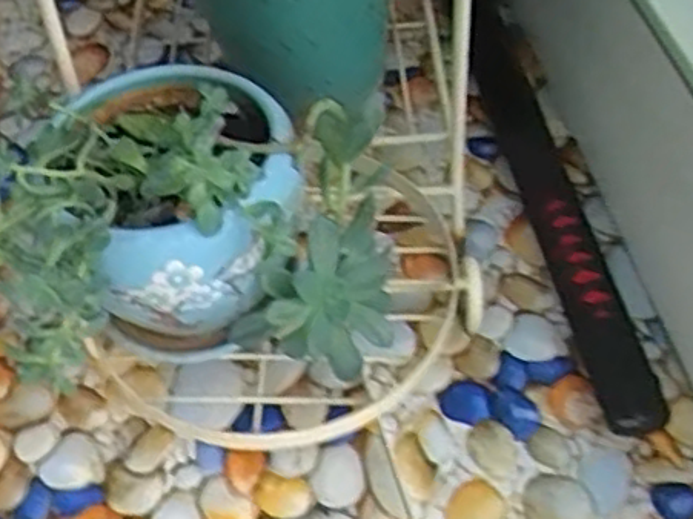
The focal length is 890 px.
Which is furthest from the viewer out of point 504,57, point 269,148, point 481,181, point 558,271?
point 504,57

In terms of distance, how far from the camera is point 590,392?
54.4 cm

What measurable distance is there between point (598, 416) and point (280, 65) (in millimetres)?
290

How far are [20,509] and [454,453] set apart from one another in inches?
10.06

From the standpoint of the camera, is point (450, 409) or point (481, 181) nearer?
point (450, 409)

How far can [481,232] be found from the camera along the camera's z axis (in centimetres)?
62.8

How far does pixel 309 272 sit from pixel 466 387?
6.38 inches

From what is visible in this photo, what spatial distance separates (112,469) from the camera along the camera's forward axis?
0.530m

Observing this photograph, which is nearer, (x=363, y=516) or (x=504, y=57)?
(x=363, y=516)

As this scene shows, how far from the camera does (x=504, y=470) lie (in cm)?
51.9

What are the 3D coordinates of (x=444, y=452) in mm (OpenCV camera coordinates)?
(59, 115, 529)

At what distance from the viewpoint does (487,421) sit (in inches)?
21.18

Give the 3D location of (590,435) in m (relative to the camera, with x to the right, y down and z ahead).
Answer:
(0.146, 0.105, 0.531)

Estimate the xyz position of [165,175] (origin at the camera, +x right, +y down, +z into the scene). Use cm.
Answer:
(-8.0, -3.7, 39.4)

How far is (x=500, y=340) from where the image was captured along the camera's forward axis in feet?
1.883

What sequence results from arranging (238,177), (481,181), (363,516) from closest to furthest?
(238,177)
(363,516)
(481,181)

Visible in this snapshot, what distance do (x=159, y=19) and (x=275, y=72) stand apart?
264 millimetres

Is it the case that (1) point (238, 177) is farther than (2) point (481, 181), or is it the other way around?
(2) point (481, 181)

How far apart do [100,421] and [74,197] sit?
0.189 meters

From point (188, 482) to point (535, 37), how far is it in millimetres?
456

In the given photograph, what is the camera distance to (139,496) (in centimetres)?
51.8

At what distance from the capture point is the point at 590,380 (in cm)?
54.7

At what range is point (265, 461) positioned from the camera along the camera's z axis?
52.8 cm
